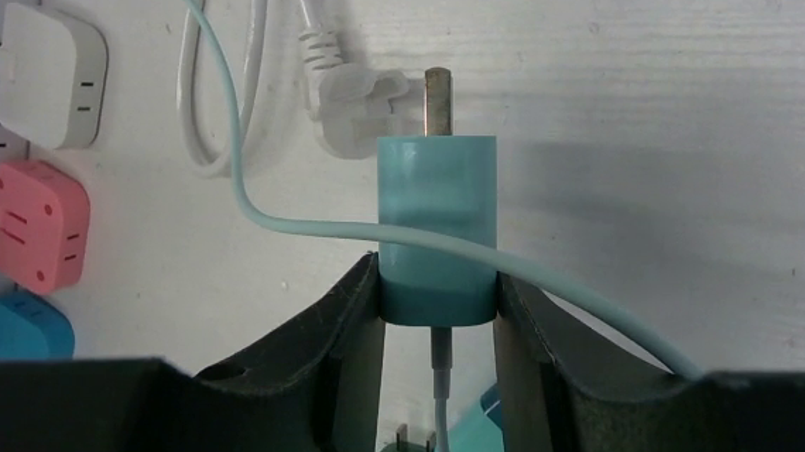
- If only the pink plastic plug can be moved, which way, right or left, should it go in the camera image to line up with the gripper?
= right
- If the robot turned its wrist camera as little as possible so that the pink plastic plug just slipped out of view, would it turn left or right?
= right
